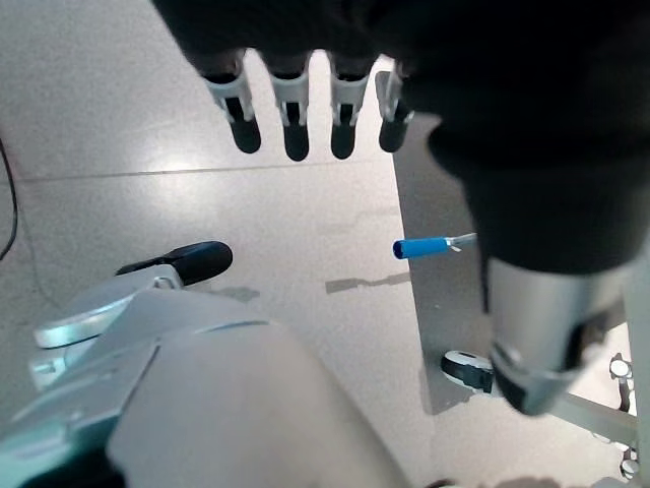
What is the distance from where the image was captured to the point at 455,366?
0.818 m

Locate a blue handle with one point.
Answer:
(423,248)

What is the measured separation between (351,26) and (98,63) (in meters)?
0.662

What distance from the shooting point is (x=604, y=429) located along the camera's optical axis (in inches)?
19.07

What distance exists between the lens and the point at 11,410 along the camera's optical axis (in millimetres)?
496

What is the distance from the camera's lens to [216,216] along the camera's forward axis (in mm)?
624

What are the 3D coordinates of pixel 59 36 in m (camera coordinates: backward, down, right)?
(-0.519, -0.375, -0.452)

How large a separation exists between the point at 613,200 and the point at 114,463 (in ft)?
0.468

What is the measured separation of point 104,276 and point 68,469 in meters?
0.565

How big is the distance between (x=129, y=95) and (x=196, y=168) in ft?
0.524

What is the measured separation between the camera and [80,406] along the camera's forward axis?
0.092 meters

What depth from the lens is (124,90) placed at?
1.841ft

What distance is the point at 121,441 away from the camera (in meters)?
0.079

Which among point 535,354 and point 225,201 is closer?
point 535,354

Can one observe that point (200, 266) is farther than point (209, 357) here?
Yes

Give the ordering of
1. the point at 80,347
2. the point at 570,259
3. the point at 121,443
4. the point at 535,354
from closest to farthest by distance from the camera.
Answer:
the point at 121,443 → the point at 570,259 → the point at 535,354 → the point at 80,347

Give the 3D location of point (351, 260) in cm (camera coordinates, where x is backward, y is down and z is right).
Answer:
(-75.9, -0.3, 4.8)

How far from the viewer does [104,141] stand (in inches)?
21.62
